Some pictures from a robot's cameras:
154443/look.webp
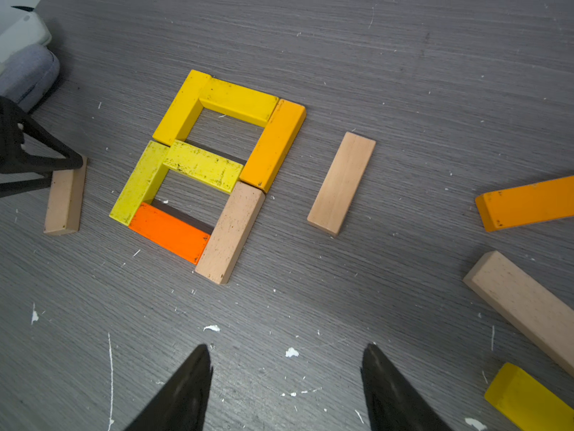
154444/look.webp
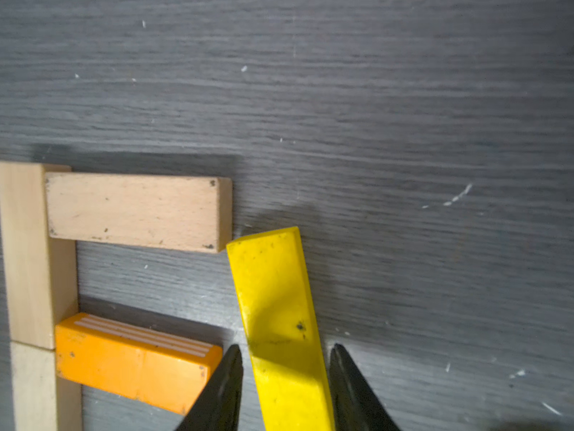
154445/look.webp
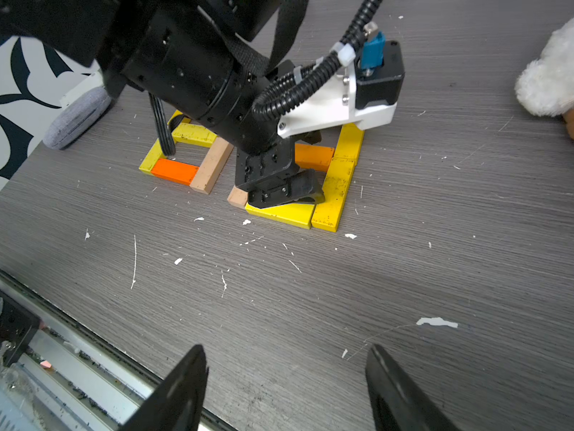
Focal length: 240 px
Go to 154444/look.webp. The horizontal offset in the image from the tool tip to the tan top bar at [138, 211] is 6.9cm to the left.
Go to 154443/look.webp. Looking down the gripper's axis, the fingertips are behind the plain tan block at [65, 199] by 19.3cm.
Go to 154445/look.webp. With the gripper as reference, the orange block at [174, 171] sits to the left.
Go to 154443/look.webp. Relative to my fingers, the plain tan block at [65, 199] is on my left.
